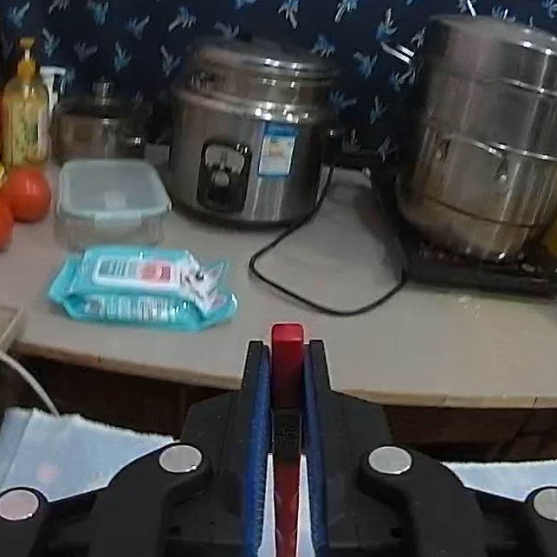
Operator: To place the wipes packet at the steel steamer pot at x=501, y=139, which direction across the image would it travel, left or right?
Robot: right
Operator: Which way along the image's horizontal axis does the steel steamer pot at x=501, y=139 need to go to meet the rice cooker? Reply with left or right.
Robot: left
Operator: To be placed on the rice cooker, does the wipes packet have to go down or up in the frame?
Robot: up
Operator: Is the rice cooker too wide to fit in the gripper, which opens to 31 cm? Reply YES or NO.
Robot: NO
